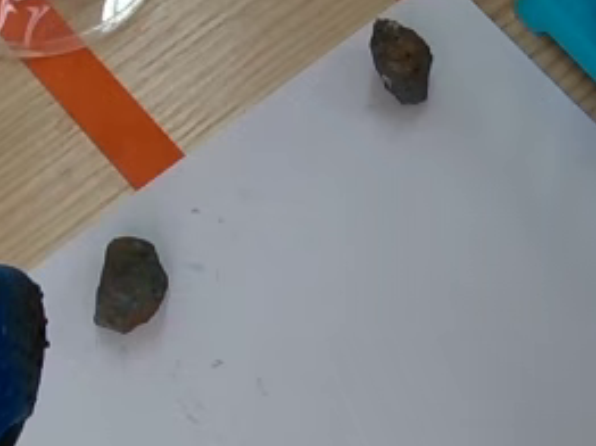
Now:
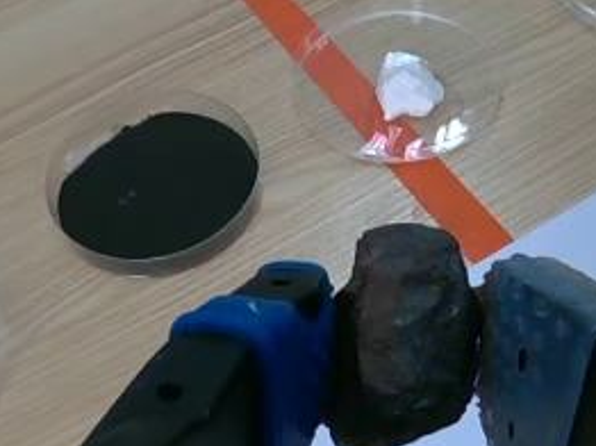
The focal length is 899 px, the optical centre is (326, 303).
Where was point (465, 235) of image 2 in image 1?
[124, 151]
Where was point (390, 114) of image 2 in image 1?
out of view
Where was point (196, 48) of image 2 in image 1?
out of view
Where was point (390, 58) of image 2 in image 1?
out of view
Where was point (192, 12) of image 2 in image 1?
out of view
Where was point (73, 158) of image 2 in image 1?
out of view
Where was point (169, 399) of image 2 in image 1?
on the gripper
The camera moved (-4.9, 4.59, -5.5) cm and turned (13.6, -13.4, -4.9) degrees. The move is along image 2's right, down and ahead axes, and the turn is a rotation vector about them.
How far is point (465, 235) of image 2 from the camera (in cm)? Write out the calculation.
Match in image 1: (124, 151)
Lens distortion: small
With the camera's turn undone = (124, 151) rotated by (-13.6, 13.4, 4.9) degrees = (344, 360)
Parallax in y = 360 - 235 = 125 px
Pixels from centre = 360 - 303 = 57 px
Depth = (focal length · move down - pixels from centre · move ahead) / parallax = (899 · 4.59 - 57 · (-5.5)) / 125 = (4126.41 - (-313.5)) / 125 = 4439.91 / 125 = 35.5 cm
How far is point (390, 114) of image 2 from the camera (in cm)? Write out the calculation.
Match in image 1: out of view, so can't triangulate
Depth ≈ 37.8 cm
